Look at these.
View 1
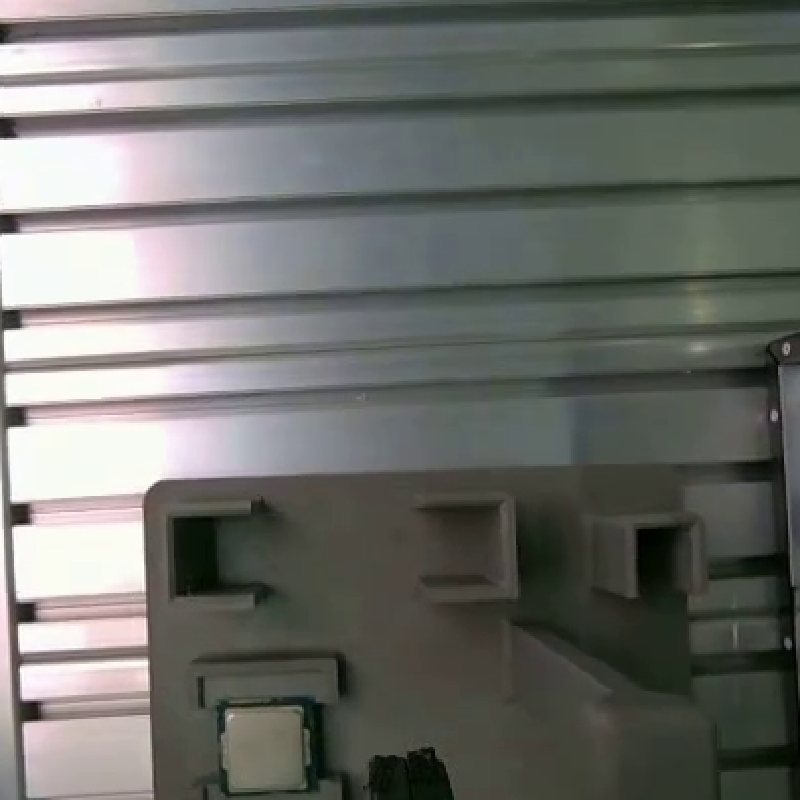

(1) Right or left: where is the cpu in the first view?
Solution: Left
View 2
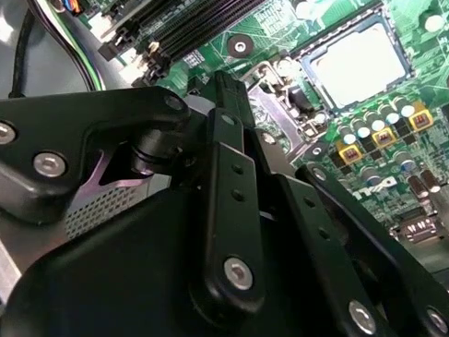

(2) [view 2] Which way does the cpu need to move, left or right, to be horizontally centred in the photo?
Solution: Left
